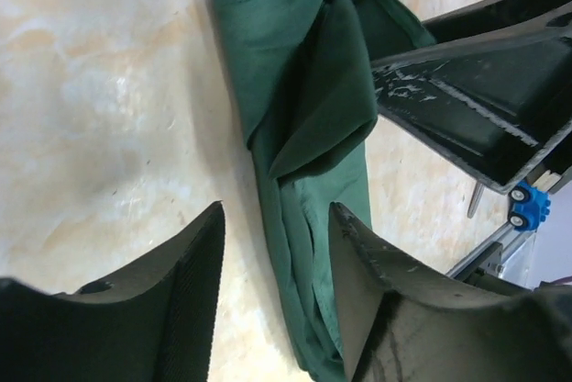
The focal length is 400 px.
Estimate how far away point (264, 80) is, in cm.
18.0
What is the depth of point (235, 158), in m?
0.200
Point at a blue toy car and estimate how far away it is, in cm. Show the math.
Location: (531, 202)
Endpoints: (511, 206), (549, 206)
Size in the image = 549 - 511 = 38 px
Real size ≈ 5.1 cm
Distance = focal length * real size / size in the image = 400 * 5.1 / 38 = 53.7 cm
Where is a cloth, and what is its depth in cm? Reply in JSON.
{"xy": [309, 21], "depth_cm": 17.9}
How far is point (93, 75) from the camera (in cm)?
14.5
